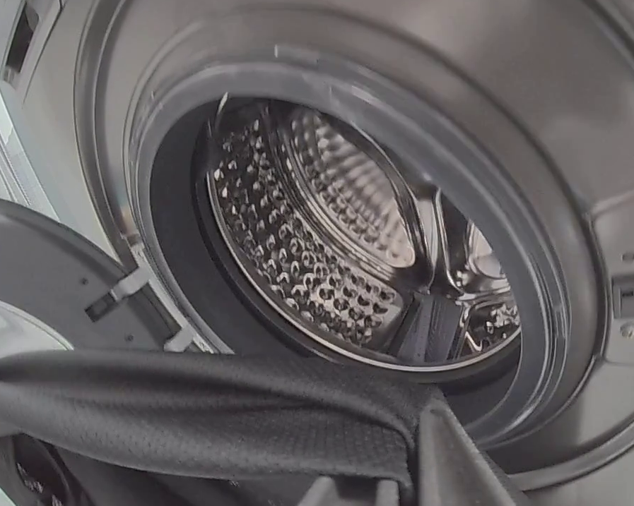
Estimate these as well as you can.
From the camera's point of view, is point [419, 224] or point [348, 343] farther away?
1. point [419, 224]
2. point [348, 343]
1

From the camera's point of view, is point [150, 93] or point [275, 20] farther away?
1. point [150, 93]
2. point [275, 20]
1

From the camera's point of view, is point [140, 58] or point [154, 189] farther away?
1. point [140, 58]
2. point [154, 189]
2

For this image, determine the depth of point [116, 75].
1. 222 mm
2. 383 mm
1

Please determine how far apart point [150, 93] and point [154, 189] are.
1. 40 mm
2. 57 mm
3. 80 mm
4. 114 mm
3

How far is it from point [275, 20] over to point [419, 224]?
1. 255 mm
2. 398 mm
2

